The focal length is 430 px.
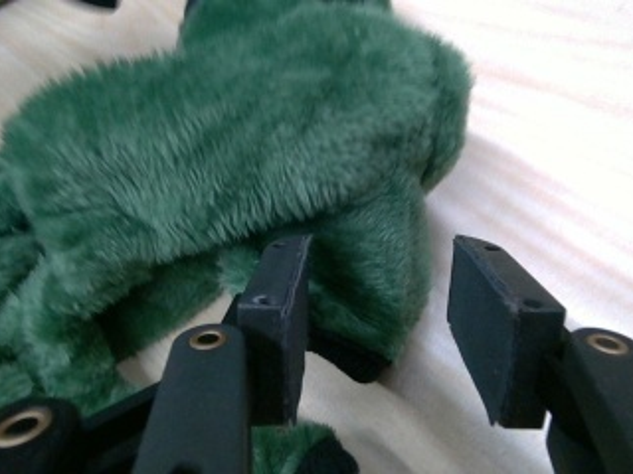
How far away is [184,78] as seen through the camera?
10.6 centimetres

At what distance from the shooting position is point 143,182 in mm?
104

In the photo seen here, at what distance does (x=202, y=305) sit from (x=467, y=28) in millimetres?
180

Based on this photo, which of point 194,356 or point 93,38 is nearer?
point 194,356

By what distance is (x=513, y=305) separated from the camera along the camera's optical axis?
0.066 meters

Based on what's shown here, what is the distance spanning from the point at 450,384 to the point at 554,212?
0.072 meters

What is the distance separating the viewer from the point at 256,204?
10.6 centimetres

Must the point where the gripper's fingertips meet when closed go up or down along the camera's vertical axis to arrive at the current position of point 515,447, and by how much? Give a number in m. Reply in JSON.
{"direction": "down", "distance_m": 0.051}

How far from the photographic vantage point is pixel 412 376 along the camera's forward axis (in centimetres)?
12.9

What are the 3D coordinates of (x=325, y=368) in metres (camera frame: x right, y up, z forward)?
(0.003, -0.042, 0.136)

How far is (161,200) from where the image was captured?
105 mm

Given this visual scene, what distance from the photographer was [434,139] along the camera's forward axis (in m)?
0.114

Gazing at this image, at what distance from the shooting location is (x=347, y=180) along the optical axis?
10.2cm

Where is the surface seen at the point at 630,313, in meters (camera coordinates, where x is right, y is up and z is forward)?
(0.096, -0.023, 0.126)

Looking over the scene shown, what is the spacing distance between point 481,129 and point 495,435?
11.6cm

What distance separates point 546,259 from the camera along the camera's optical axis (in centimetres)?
14.0

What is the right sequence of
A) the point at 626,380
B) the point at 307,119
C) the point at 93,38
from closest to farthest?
the point at 626,380, the point at 307,119, the point at 93,38

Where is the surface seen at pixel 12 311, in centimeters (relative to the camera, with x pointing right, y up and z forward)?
(-8.8, -2.2, 12.9)

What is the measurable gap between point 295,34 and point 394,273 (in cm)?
6.8

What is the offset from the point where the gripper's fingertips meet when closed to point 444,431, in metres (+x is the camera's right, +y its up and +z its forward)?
(0.022, -0.049, 0.008)

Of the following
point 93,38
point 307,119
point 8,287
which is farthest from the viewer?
point 93,38

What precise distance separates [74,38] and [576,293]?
304 millimetres

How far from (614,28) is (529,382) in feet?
0.650

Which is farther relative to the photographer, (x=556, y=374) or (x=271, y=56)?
(x=271, y=56)

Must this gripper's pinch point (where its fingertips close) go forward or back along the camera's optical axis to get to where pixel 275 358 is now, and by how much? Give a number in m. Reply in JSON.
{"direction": "back", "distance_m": 0.046}

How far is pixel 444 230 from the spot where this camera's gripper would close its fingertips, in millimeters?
53
